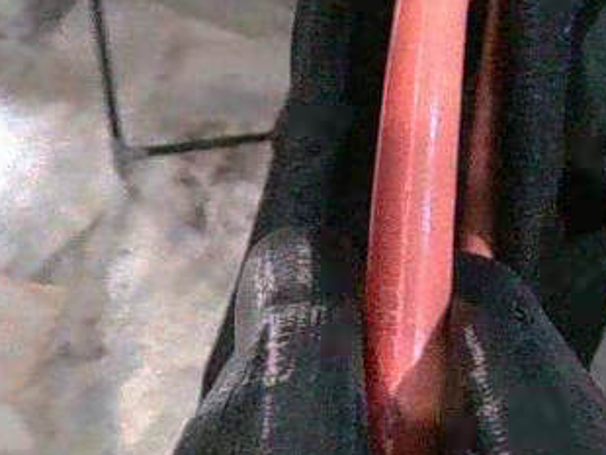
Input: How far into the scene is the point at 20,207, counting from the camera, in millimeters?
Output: 1229
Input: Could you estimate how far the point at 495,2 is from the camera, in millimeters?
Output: 101
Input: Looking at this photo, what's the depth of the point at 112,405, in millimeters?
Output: 969
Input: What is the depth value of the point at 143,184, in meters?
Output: 1.285
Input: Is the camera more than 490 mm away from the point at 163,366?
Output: Yes
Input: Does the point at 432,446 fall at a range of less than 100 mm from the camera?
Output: Yes
